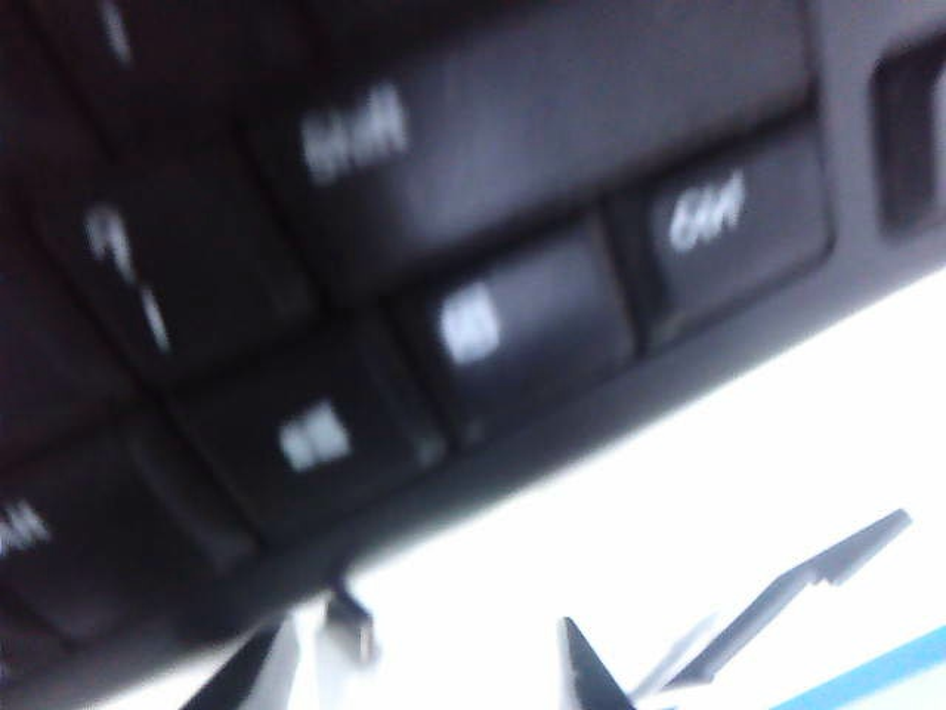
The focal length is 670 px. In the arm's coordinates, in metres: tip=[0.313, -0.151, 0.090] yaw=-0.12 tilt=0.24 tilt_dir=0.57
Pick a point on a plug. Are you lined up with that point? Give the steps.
Plug: pixel (348, 623)
Where the gripper would land: (416, 594)
Error right in the image ≈ -0.010 m
Error up in the image ≈ 0.000 m
Image right, in the arm's axes = (cos(yaw), sin(yaw)) = (cos(-0.12), sin(-0.12)) = (0.993, -0.120)
Image up, in the arm's axes = (-sin(yaw), cos(yaw)) = (0.120, 0.993)
Move = error right × image right + error up × image up = -0.010 × (0.993, -0.120) + 0.000 × (0.120, 0.993) = (-0.010, 0.001) m
Goal = tip + move = (0.313, -0.151) + (-0.010, 0.001) = (0.303, -0.150) m
Length of the move = √((-0.010)² + 0.001²) = 0.010 m
Lined up (within 0.02 m)? 0.010 < 0.02, so yes
